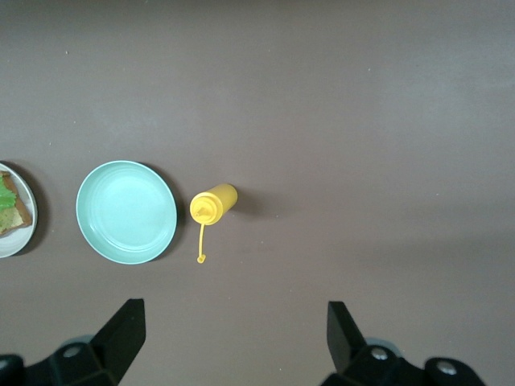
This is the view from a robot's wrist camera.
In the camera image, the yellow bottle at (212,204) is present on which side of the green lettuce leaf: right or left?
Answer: right
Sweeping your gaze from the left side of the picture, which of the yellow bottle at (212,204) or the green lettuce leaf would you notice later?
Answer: the yellow bottle
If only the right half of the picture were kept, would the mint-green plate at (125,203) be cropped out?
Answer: yes
